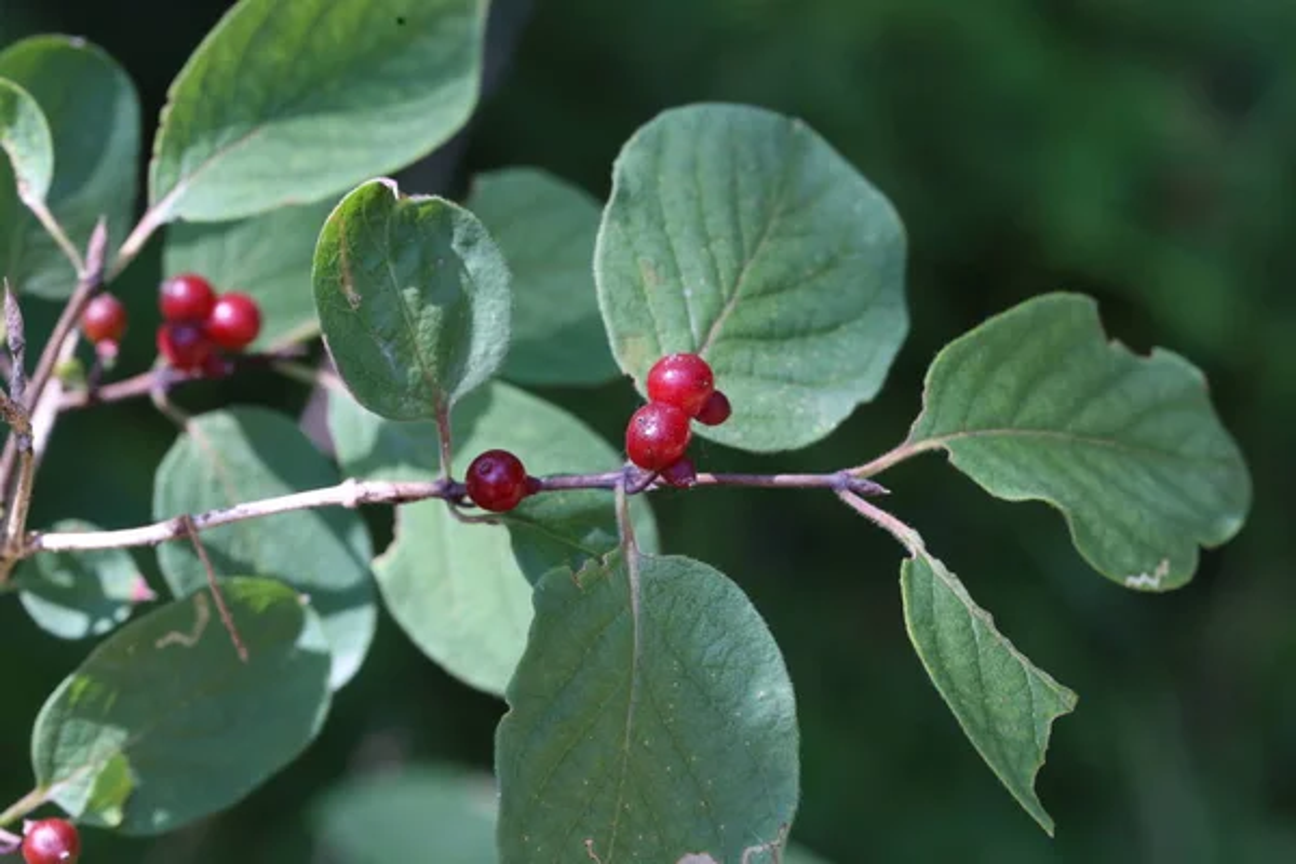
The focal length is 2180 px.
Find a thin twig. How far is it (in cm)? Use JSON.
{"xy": [400, 497], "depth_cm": 23.5}
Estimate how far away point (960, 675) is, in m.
0.233
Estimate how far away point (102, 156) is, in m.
0.291
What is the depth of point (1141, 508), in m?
0.270
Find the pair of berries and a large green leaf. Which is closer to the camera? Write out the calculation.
Pair of berries: pixel (675, 415), depth ≈ 23.9 cm
Large green leaf: pixel (1087, 437), depth ≈ 27.0 cm
Comparison: 23.9 < 27.0
Closer to the camera: pair of berries
